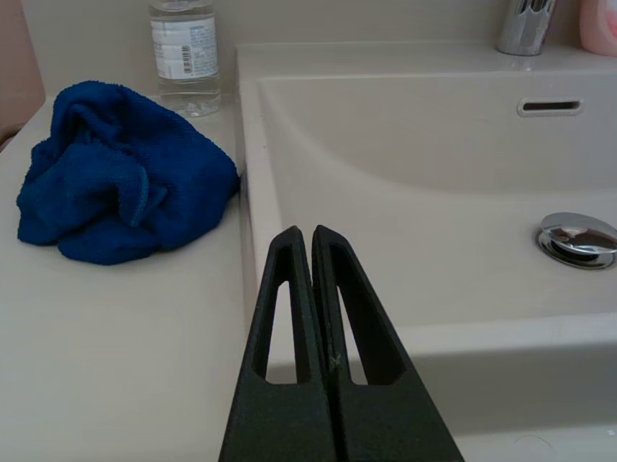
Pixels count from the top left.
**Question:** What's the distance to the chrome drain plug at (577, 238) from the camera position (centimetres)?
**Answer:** approx. 42.5 centimetres

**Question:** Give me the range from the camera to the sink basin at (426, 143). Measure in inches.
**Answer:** approx. 18.7 inches

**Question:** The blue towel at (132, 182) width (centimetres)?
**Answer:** approx. 13.9 centimetres

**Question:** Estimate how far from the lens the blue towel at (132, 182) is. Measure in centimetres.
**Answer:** approx. 26.2 centimetres

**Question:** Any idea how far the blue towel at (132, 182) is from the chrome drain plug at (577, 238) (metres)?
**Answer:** approx. 0.396 metres

